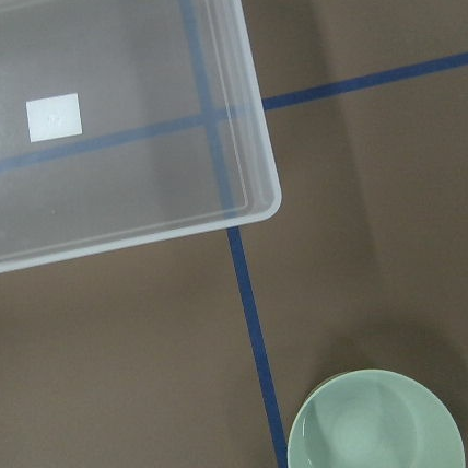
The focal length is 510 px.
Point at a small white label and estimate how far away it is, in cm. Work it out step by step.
Position in the image: (54, 117)
Opposite edges: (28, 121), (80, 113)
Span in pixels = √((80 - 28)² + (121 - 113)²) = 53 px
True span ≈ 4.5 cm
Distance from the camera = focal length · true span / span in pixels = 510 · 4.5 / 53 = 43.3 cm
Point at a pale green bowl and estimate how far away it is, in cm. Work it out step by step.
Position in the image: (367, 418)
Opposite edges: (296, 418), (452, 418)
Span in pixels = 452 - 296 = 156 px
True span ≈ 10.8 cm
Distance from the camera = focal length · true span / span in pixels = 510 · 10.8 / 156 = 35.3 cm
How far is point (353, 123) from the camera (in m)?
0.408
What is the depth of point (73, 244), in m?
0.416
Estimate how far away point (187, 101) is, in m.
0.419
